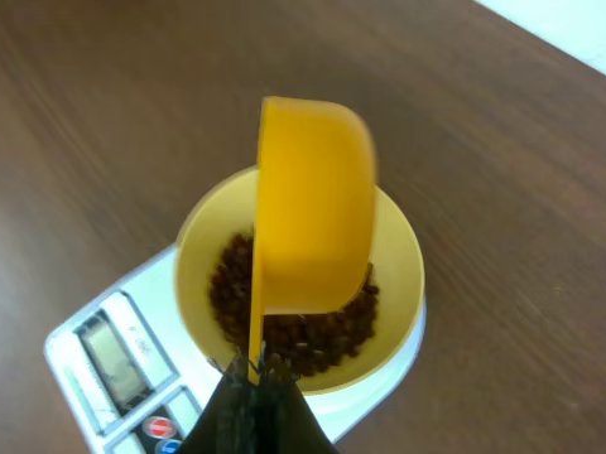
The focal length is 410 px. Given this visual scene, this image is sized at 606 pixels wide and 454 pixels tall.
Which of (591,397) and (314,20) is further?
(314,20)

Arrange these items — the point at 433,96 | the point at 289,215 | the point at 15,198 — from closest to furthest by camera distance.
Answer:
the point at 289,215
the point at 15,198
the point at 433,96

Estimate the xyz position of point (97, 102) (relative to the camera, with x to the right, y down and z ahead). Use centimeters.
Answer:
(-18.9, -11.5, 36.0)

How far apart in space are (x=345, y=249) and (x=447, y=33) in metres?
0.373

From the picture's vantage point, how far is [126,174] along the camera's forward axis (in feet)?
1.058

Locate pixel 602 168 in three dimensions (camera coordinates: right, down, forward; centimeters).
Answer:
(22.8, -4.5, 33.4)

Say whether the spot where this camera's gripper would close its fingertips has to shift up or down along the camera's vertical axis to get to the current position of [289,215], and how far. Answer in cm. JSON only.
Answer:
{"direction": "up", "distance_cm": 3.8}

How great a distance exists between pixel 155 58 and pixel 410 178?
26.7 cm

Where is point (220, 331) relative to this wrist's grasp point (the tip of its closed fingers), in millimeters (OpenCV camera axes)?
(-33, 19, 112)

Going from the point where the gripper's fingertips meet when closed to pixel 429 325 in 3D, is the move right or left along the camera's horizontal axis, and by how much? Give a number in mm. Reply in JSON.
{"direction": "right", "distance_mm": 90}

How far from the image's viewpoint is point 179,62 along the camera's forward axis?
1.266ft

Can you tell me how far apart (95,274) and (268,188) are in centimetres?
22.7

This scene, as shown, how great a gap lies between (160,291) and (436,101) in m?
0.277

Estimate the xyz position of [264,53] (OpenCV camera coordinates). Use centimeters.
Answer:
(-3.8, -16.8, 39.3)

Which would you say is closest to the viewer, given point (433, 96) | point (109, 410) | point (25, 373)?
point (109, 410)

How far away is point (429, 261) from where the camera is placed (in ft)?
0.960

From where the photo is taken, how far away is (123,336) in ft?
0.792

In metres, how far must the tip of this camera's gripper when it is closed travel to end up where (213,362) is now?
0.091

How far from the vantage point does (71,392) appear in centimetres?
23.0

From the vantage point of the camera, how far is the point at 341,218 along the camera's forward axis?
0.114 meters

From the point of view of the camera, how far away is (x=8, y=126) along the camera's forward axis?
34.5 centimetres

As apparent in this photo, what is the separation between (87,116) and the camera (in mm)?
352

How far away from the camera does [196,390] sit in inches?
8.91

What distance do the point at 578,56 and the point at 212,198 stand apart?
368 mm

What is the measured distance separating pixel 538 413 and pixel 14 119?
0.461m

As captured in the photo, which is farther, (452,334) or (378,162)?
(378,162)

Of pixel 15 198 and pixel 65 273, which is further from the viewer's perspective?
pixel 15 198
